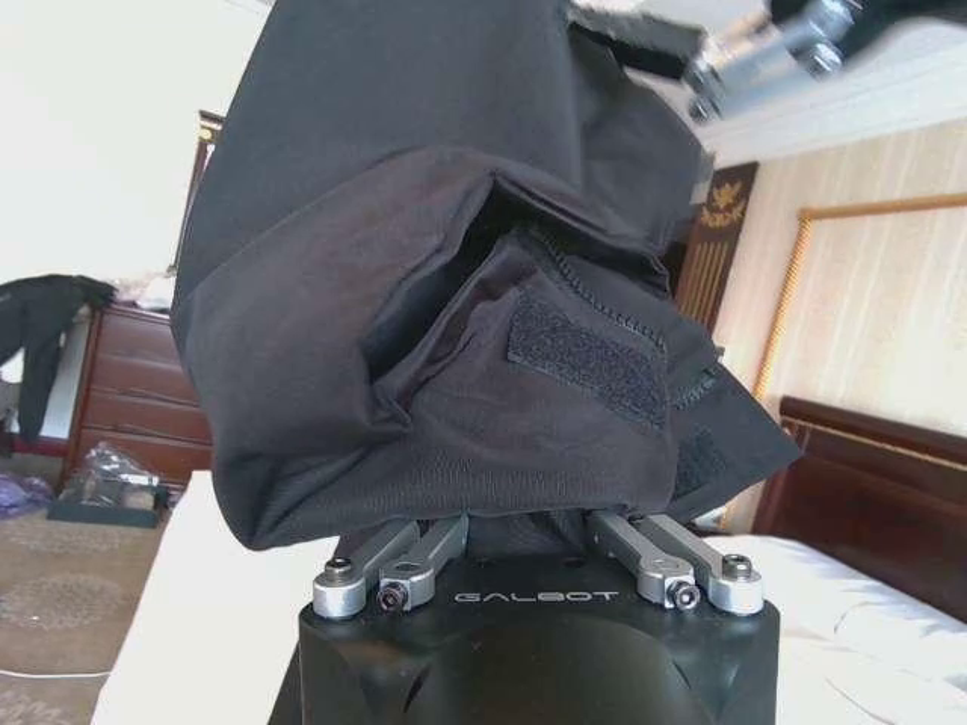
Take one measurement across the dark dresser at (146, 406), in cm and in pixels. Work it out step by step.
Real size ≈ 68.0 cm
Edge pixels: (138, 459), (161, 314)
Size in the image = √((161 - 138)² + (459 - 314)²) = 147 px
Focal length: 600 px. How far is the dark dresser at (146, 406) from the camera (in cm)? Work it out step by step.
Distance from the camera = focal length · real size / size in the image = 600 · 68.0 / 147 = 277.6 cm
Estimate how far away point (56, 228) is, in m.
2.894
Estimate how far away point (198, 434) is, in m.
2.790
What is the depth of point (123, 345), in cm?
266.3
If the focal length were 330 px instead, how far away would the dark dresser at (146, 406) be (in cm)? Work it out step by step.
Distance from the camera = focal length · real size / size in the image = 330 · 68.0 / 147 = 152.7 cm
